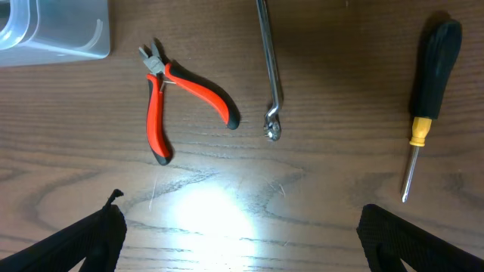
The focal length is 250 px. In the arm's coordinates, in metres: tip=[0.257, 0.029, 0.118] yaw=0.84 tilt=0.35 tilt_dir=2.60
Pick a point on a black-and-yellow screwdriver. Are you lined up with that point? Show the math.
Black-and-yellow screwdriver: at (444, 41)
Going straight down, the gripper lands at: (250, 161)
Gap right in the image ~ 0.148 m
Gap up in the image ~ 0.100 m
Image right, in the arm's axes = (cos(yaw), sin(yaw)) = (cos(0.84), sin(0.84)) = (0.667, 0.745)
Image up, in the arm's axes = (-sin(yaw), cos(yaw)) = (-0.745, 0.667)
Move = gap right * image right + gap up * image up = 0.148 * (0.667, 0.745) + 0.100 * (-0.745, 0.667) = (0.024, 0.177) m
Target = tip + move = (0.257, 0.029) + (0.024, 0.177) = (0.281, 0.206) m
Length of the move = sqrt(0.024**2 + 0.177**2) = 0.179 m
Lined up (within 0.02 m)? 0.179 >= 0.02, so no
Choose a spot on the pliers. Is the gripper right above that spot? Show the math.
Pliers: at (163, 69)
Going straight down, the gripper lands at: (250, 161)
Gap right in the image ~ -0.076 m
Gap up in the image ~ 0.081 m
Image right, in the arm's axes = (cos(yaw), sin(yaw)) = (cos(0.84), sin(0.84)) = (0.667, 0.745)
Image up, in the arm's axes = (-sin(yaw), cos(yaw)) = (-0.745, 0.667)
Move = gap right * image right + gap up * image up = -0.076 * (0.667, 0.745) + 0.081 * (-0.745, 0.667) = (-0.111, -0.003) m
Target = tip + move = (0.257, 0.029) + (-0.111, -0.003) = (0.146, 0.026) m
Length of the move = sqrt((-0.111)**2 + (-0.003)**2) = 0.111 m
Lined up (within 0.02 m)? 0.111 >= 0.02, so no
